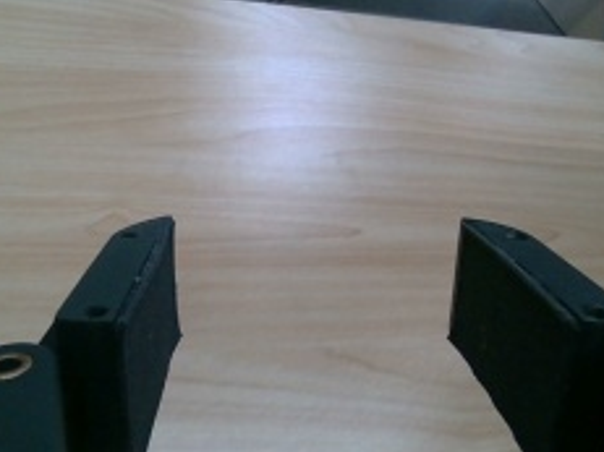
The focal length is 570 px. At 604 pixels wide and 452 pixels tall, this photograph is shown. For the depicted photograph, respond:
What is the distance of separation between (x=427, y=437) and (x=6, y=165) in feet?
0.639

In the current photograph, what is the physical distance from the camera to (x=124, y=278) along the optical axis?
83 millimetres

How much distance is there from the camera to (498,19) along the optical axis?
6.226 ft

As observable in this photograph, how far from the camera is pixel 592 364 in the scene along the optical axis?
0.075 metres

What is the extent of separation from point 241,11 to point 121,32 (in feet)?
0.258

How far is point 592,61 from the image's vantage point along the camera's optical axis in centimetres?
40.2

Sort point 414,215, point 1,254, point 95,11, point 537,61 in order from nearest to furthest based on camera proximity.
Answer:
1. point 1,254
2. point 414,215
3. point 95,11
4. point 537,61

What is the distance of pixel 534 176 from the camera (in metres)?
0.300

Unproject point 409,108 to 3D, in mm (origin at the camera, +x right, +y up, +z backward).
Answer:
(59, 65, -318)

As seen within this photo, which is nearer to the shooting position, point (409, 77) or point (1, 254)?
point (1, 254)

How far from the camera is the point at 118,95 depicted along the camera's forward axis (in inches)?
10.76

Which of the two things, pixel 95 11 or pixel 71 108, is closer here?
pixel 71 108

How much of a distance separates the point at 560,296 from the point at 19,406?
71 mm

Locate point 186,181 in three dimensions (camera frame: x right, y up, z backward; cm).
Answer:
(-5.1, 1.9, -24.6)

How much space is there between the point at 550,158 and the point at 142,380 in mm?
286

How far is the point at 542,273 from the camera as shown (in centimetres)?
8.6

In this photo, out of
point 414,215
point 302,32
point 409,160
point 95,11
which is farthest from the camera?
point 302,32

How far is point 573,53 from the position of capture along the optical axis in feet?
1.328

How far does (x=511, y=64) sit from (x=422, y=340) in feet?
0.767

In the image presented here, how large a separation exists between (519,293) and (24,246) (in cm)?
18.0

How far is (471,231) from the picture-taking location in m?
0.100

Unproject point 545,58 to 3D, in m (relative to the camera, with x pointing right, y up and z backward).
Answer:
(0.162, 0.112, -0.390)

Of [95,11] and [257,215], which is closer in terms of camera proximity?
[257,215]
